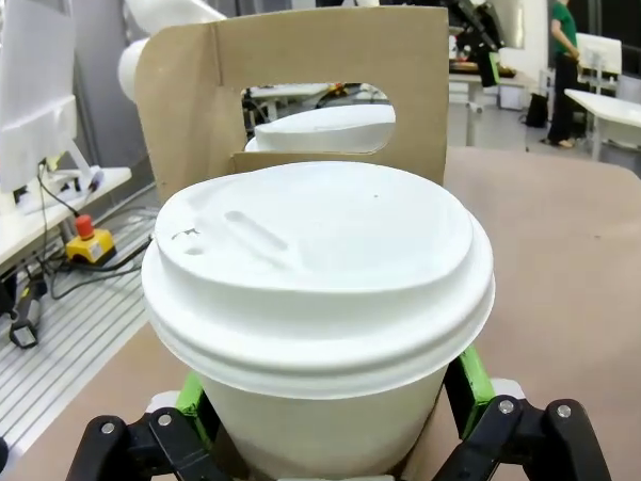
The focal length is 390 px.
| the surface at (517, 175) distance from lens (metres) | 0.56 |
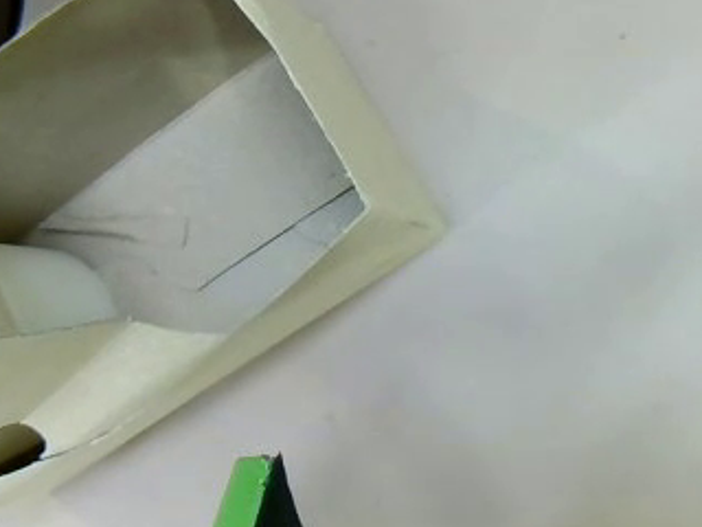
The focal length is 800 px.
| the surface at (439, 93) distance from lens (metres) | 0.24 |
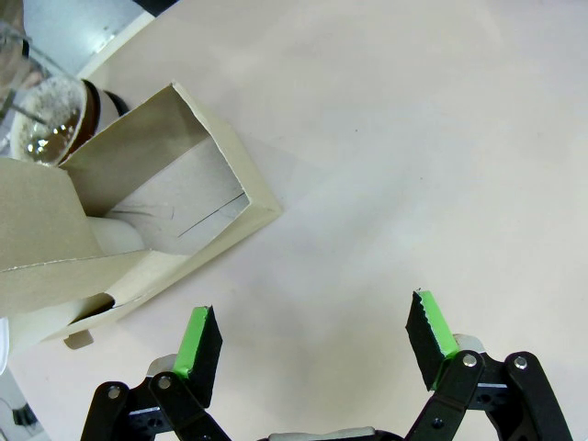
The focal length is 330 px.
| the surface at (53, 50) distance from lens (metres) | 1.39 |
